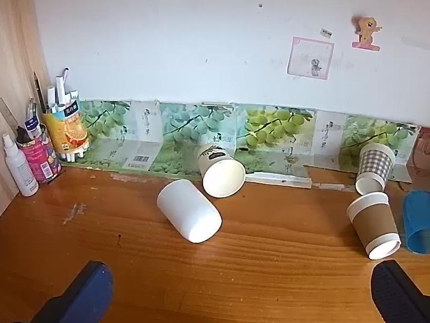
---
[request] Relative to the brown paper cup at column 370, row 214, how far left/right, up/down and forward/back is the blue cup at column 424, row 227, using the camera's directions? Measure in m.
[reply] 0.083 right, 0.021 down and 0.026 back
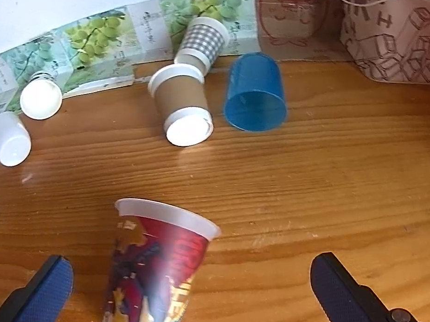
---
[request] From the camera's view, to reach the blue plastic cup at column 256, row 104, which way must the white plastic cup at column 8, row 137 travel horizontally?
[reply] right
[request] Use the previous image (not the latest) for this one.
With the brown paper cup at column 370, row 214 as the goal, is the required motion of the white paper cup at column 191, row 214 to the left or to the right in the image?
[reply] right
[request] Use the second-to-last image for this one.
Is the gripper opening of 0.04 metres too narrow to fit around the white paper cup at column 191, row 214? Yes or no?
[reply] yes
